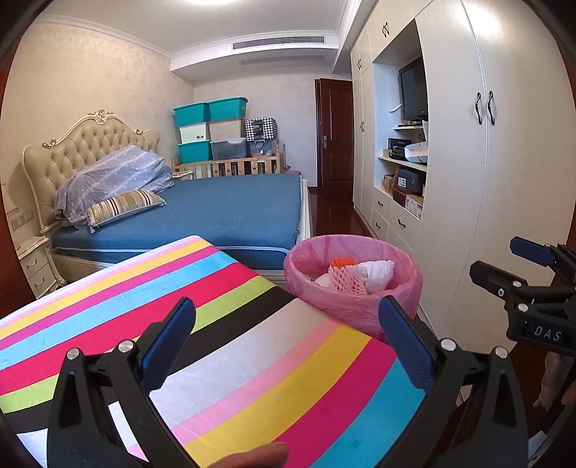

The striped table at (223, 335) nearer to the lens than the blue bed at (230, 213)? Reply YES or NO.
YES
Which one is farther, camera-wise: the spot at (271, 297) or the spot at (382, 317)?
spot at (271, 297)
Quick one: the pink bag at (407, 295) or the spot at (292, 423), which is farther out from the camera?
pink bag at (407, 295)
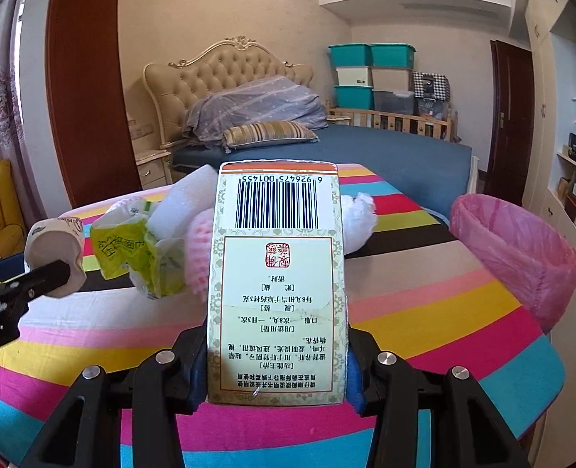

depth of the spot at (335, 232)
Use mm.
97
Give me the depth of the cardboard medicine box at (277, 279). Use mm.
91
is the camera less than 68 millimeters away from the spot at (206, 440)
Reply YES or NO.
NO
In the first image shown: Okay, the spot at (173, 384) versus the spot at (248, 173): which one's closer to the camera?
spot at (173, 384)
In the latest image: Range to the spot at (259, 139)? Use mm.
1423
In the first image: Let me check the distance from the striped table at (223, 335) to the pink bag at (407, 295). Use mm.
264
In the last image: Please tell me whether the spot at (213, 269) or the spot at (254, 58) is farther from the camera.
spot at (254, 58)
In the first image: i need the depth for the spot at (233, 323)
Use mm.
280
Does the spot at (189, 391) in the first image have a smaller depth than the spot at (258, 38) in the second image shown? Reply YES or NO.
YES
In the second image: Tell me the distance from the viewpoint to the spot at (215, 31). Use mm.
1836
